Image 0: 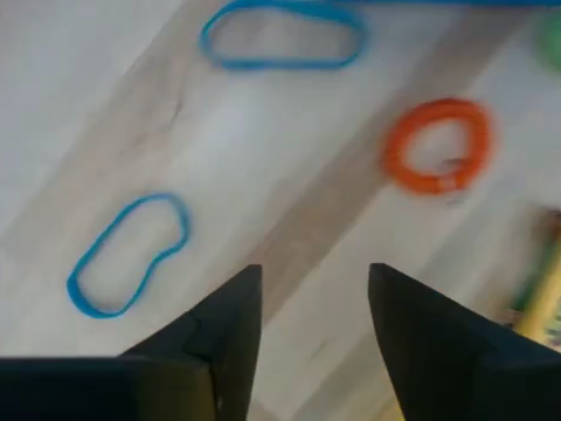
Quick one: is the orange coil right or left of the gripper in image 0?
right
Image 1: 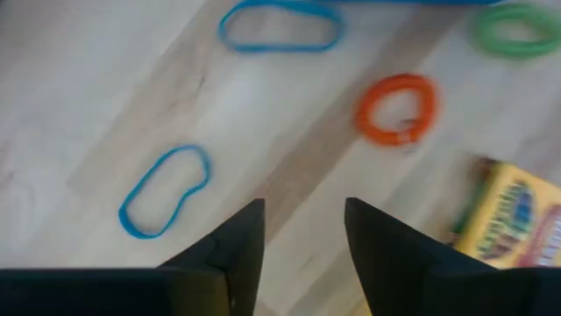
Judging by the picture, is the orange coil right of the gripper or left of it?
right
